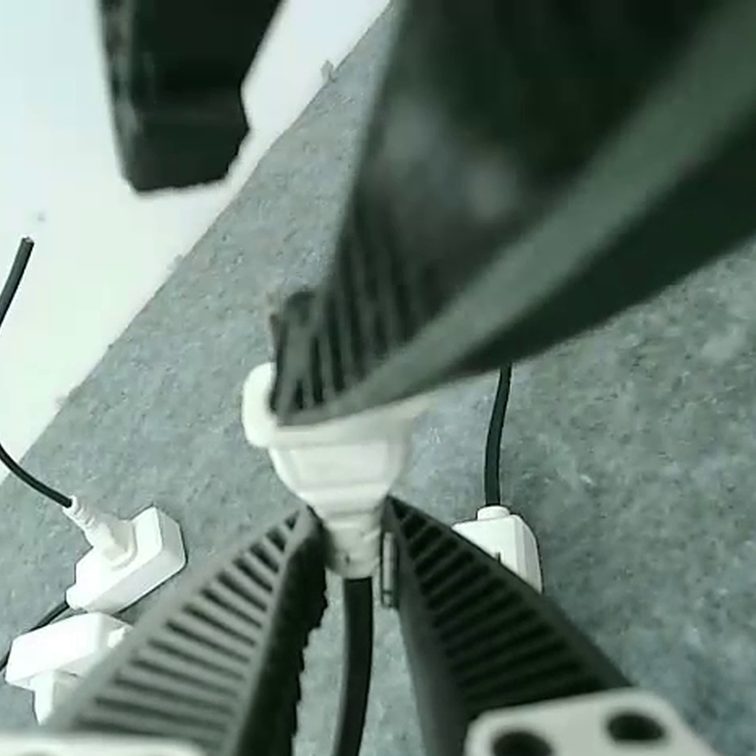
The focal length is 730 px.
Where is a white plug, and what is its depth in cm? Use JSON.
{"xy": [138, 554], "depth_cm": 33.0}
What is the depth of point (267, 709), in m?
0.085
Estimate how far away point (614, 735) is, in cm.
7.2
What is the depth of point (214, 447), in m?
0.378
